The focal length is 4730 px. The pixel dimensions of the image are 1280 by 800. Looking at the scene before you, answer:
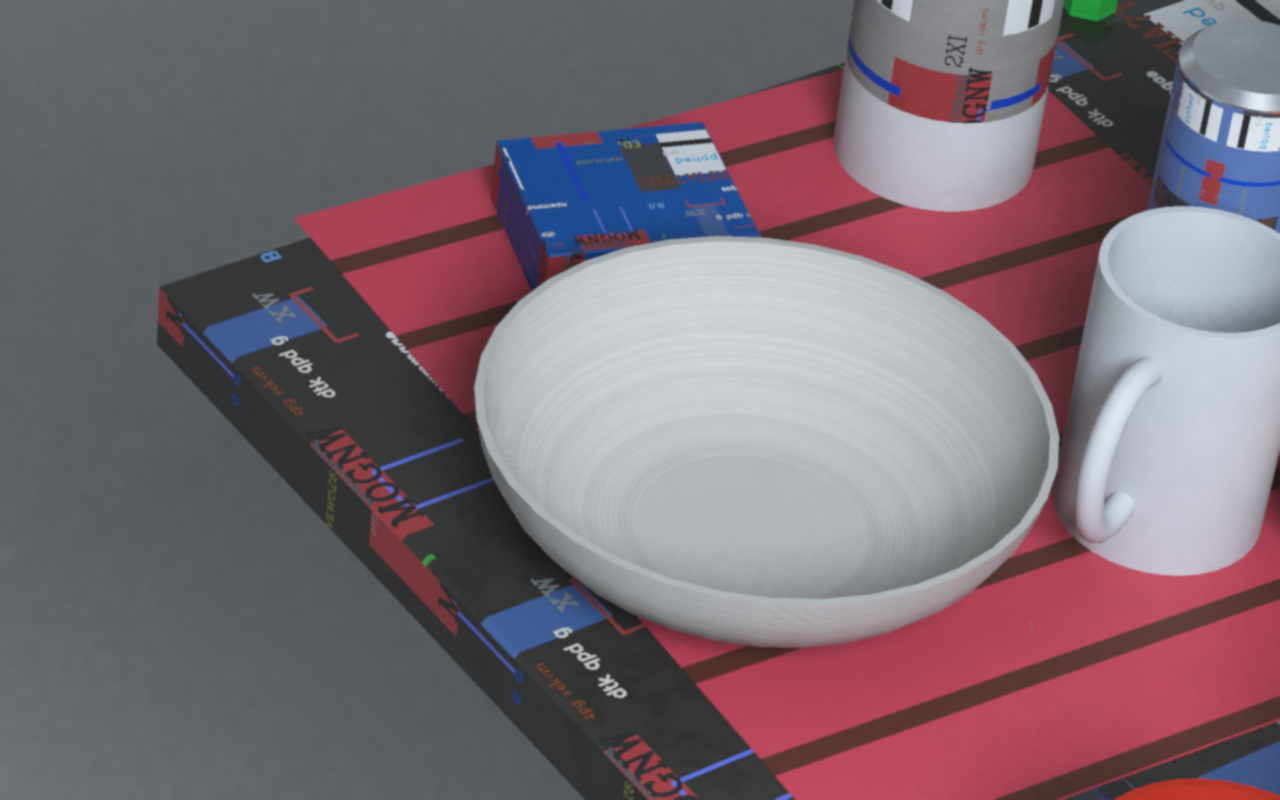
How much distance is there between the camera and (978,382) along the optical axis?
1.612 metres

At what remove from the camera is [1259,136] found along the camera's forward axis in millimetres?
1599

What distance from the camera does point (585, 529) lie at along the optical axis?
1577 mm

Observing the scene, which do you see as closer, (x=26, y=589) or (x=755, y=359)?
(x=755, y=359)

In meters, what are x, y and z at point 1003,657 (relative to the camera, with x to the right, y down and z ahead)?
(0.120, 0.085, 1.558)

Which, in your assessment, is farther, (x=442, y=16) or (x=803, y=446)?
(x=442, y=16)

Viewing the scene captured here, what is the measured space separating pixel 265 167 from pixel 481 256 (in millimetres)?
1540

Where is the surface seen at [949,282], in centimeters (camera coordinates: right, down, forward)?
(11.2, -4.3, 171.8)

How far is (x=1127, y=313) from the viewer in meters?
1.548

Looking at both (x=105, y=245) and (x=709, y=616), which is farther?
(x=105, y=245)

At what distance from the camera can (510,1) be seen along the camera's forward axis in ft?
11.203

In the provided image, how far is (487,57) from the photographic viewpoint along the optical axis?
3356 mm

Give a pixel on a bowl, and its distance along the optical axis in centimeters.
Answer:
(764, 438), 162.8 centimeters

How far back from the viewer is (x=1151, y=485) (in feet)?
5.177

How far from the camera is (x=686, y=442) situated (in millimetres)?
1622

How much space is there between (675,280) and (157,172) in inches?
63.60

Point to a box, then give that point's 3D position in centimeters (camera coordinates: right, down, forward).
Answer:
(611,194), at (-1.0, -7.3, 169.3)

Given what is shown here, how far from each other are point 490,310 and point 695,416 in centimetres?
9.4

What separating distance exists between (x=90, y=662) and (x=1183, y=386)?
4.503 ft
